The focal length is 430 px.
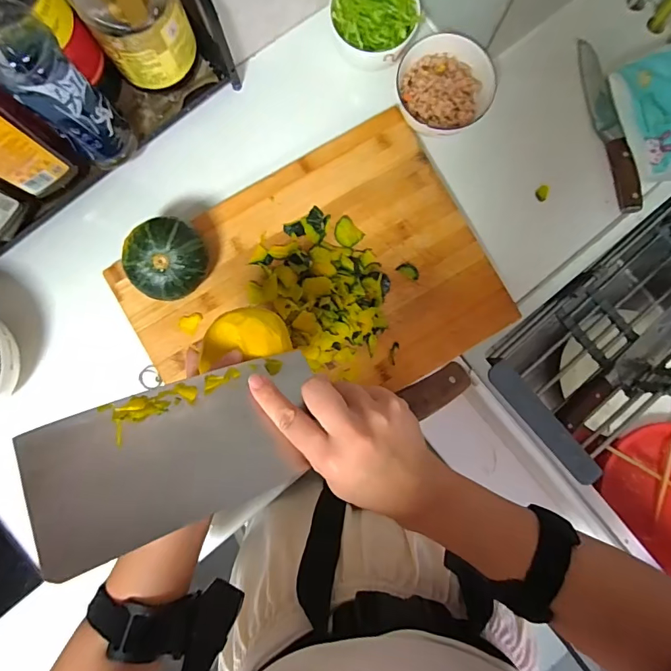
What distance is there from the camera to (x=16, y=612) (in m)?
0.632

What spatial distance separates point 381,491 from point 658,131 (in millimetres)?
549

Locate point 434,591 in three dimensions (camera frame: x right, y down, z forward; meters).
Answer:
(0.083, 0.215, 0.362)

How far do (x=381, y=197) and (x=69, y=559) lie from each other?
0.462m

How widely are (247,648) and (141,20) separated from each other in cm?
58.7

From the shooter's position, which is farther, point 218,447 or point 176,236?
point 176,236

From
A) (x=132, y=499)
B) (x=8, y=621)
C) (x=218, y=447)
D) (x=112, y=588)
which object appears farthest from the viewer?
(x=8, y=621)

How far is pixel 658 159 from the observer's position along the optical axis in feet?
1.694

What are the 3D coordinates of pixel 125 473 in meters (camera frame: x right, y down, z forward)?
(-0.120, 0.079, 0.246)

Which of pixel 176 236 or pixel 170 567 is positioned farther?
pixel 176 236

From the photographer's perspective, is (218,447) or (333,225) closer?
(218,447)

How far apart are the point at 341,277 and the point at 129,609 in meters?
0.361

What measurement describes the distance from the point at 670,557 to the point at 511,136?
747 millimetres

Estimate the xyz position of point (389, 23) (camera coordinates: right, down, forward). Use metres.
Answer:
(0.062, -0.357, 0.495)

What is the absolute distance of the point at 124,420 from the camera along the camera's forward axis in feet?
0.875

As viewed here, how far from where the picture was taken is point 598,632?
28.5 centimetres

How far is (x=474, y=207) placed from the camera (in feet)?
1.935

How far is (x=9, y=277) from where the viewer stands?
540 mm

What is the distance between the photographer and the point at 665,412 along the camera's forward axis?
27.81 inches

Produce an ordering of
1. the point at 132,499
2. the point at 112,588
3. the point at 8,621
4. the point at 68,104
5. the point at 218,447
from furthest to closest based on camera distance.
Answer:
1. the point at 8,621
2. the point at 68,104
3. the point at 112,588
4. the point at 218,447
5. the point at 132,499

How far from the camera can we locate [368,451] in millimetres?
271

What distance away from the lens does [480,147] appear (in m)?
0.585

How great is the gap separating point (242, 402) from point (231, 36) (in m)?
0.440
